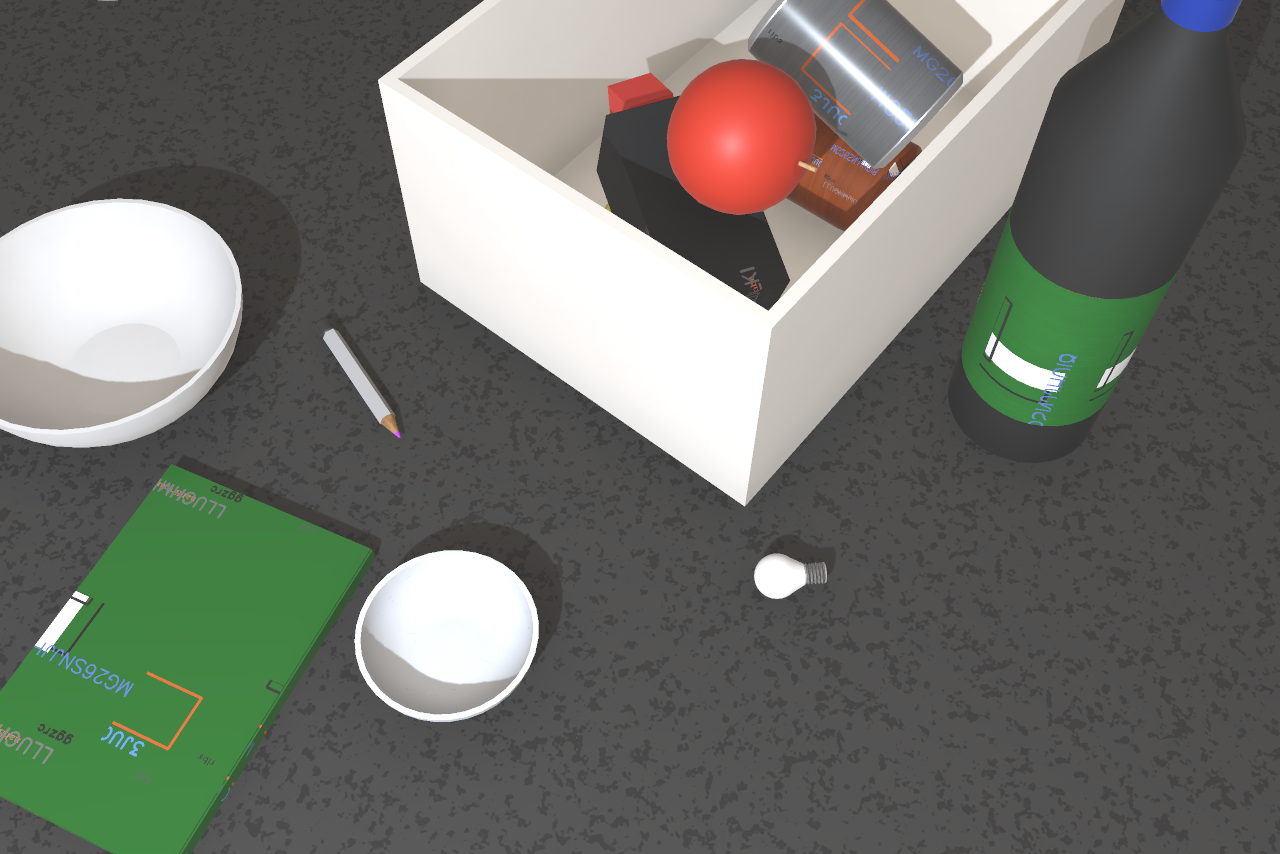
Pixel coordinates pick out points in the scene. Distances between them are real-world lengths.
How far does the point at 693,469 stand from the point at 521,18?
280 millimetres

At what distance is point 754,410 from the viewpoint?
0.675 meters

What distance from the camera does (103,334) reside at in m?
0.815

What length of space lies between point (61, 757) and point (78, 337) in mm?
273

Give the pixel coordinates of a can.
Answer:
[859, 69]

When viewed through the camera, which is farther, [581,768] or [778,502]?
[778,502]

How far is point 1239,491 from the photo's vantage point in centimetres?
76.4

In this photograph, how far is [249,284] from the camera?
0.842m

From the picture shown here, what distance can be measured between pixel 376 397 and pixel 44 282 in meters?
0.221

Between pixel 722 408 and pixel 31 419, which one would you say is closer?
pixel 722 408

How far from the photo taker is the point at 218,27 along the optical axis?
97.3 centimetres

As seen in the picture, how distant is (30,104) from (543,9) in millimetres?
405

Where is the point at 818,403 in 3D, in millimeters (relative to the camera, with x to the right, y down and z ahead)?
(103, -14, 761)

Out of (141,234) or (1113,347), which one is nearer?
(1113,347)

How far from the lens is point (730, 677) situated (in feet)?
2.297

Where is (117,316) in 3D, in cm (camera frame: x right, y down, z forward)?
(-32.6, -6.9, 82.1)

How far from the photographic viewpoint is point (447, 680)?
694 millimetres

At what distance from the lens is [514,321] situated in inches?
31.19

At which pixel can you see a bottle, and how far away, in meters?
[1099, 229], 0.607 meters
